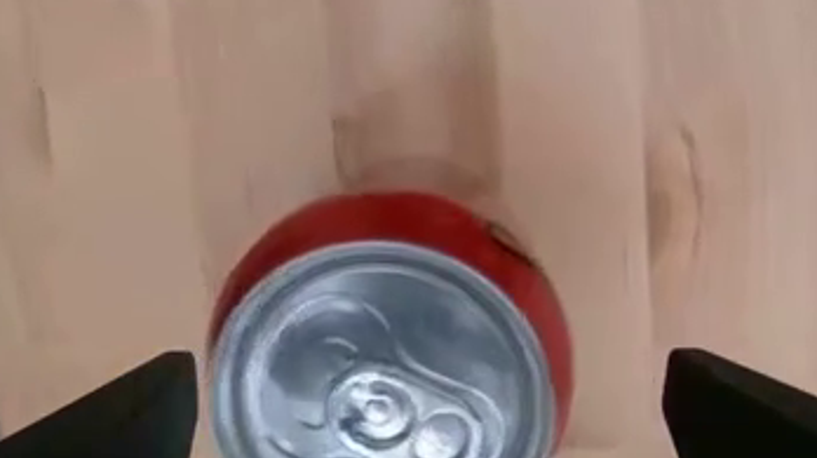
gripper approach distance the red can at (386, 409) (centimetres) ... 0.5
